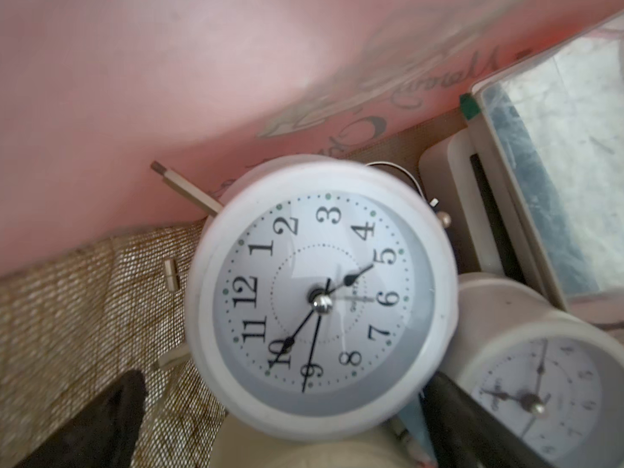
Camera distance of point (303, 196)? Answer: Point (303, 196) sits 0.082 meters from the camera.
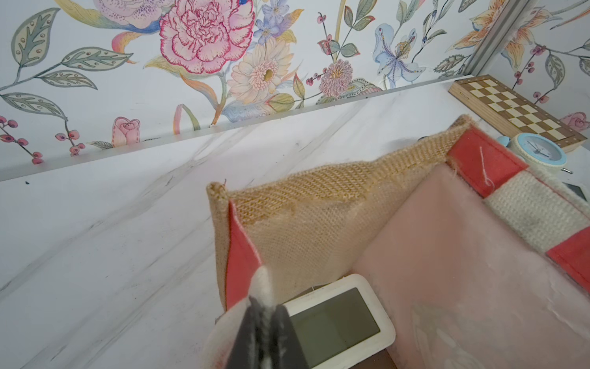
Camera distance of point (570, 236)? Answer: Point (570, 236) sits 0.166 meters from the camera.
